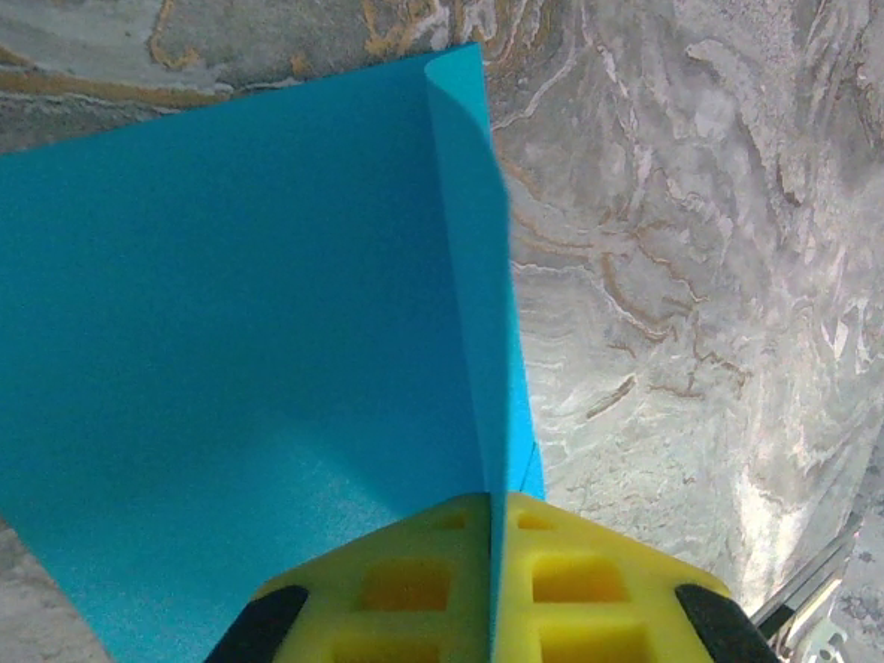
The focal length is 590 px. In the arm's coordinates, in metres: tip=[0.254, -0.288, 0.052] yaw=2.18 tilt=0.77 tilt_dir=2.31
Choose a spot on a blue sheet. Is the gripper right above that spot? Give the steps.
Blue sheet: pixel (257, 357)
Where the gripper would land: (369, 439)
Offset right in the picture ≈ -0.019 m
Offset up in the picture ≈ 0.024 m
Picture right, in the arm's axes = (cos(yaw), sin(yaw)) = (cos(2.18), sin(2.18)) = (-0.572, 0.820)
Picture up, in the arm's axes = (-sin(yaw), cos(yaw)) = (-0.820, -0.572)
Move = offset right × picture right + offset up × picture up = -0.019 × (-0.572, 0.820) + 0.024 × (-0.820, -0.572) = (-0.009, -0.029) m
Goal = tip + move = (0.254, -0.288) + (-0.009, -0.029) = (0.245, -0.317) m
Length of the move = √((-0.009)² + (-0.029)²) = 0.030 m
Lined up (within 0.02 m)? 0.030 ≥ 0.02, so no
